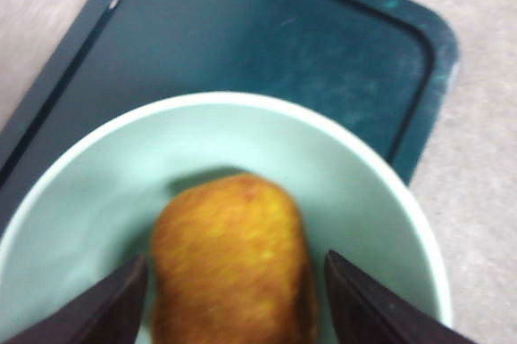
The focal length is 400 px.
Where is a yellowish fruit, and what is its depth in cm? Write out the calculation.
Location: (233, 278)
Edge pixels: (154, 276), (312, 276)
Size in the image = 312 - 154 = 158 px
Real size ~ 5.2 cm
Depth = focal length * real size / size in the image = 400 * 5.2 / 158 = 13.2 cm
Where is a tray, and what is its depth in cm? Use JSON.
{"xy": [240, 33], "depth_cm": 19.0}
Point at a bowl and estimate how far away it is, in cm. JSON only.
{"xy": [89, 211], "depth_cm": 13.7}
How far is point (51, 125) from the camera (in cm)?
18.1
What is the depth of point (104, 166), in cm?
12.9
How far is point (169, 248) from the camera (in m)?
0.13
